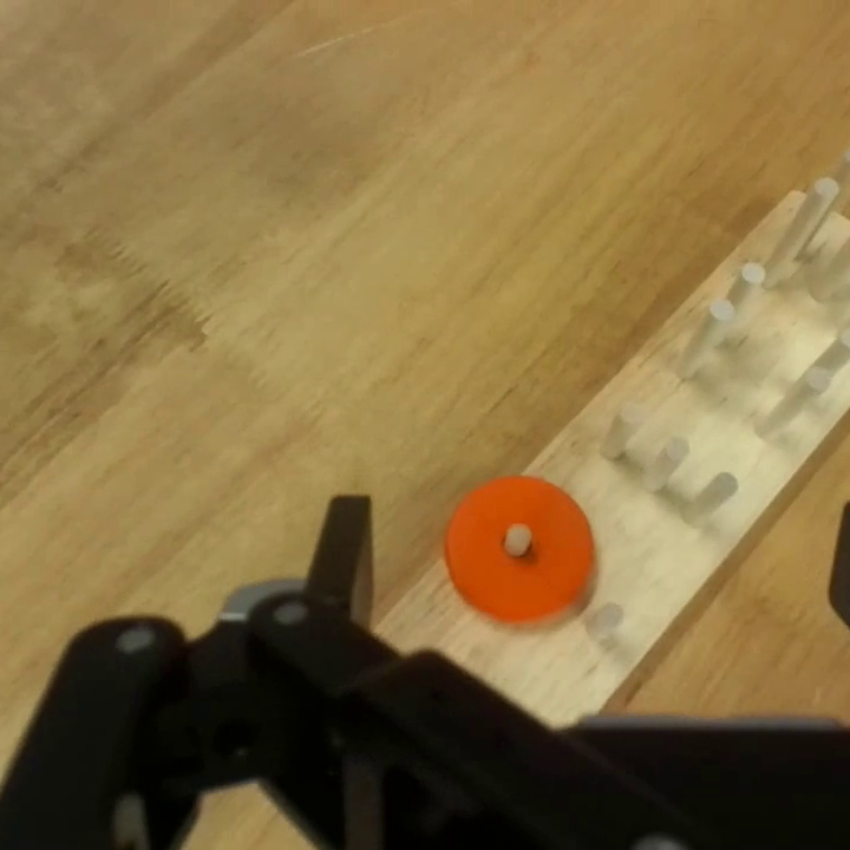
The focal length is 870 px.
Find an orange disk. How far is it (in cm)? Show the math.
Pixel: (523, 588)
Edges: (447, 569), (589, 529)
Size in pixels = √((589 − 447)² + (569 − 529)²) = 148 px
Real size ≈ 3.7 cm
Distance from the camera = focal length × real size ÷ size in pixels = 870 × 3.7 ÷ 148 = 21.8 cm
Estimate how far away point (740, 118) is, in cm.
29.7
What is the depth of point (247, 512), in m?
0.242
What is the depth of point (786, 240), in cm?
24.3
